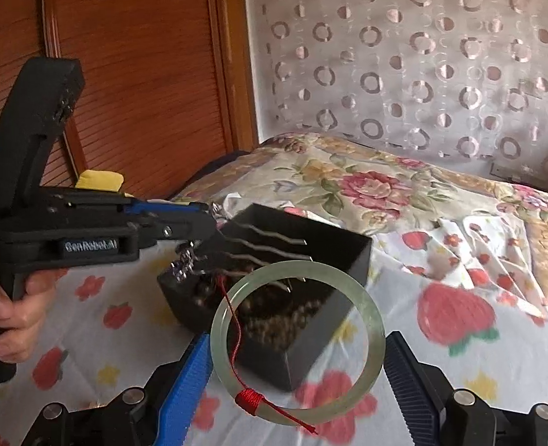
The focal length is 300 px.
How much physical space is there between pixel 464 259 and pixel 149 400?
2.433ft

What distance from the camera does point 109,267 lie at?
1.101 ft

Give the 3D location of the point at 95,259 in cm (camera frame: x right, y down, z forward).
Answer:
(-8.1, 1.4, 11.7)

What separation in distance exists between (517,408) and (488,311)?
9.9cm

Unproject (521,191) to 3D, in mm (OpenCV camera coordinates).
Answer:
(947, -159, 867)

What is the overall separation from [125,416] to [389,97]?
199.0cm

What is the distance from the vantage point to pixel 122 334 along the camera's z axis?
0.244 metres

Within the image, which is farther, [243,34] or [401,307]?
[243,34]

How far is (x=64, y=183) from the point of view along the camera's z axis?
0.750 metres

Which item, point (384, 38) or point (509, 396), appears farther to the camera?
point (384, 38)

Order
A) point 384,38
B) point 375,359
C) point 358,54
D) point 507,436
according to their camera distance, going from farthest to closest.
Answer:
1. point 358,54
2. point 384,38
3. point 375,359
4. point 507,436

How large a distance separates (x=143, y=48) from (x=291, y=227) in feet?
3.136

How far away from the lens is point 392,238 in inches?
29.09

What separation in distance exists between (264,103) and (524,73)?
5.977 feet

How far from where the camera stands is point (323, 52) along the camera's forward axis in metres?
1.752

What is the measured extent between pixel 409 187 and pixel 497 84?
3.597ft

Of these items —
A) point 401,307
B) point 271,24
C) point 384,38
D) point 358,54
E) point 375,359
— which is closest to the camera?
point 375,359

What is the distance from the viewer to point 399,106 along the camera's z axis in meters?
1.686

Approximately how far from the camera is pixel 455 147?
1.604 meters

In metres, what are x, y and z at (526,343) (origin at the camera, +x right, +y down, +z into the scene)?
(0.216, 0.096, 0.173)

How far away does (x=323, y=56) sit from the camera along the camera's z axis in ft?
5.807

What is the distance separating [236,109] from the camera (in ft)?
4.311
